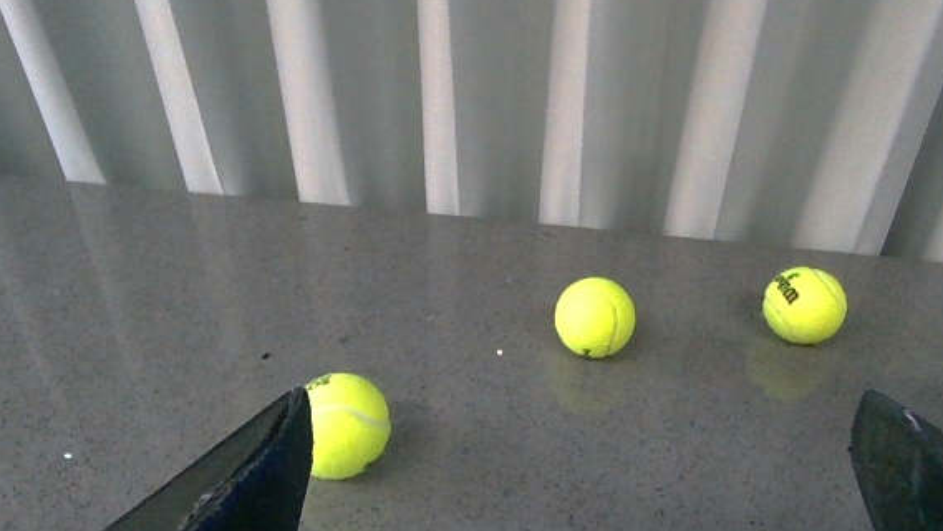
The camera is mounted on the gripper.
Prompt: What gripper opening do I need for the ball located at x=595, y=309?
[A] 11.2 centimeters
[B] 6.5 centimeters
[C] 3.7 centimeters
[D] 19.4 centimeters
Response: [B]

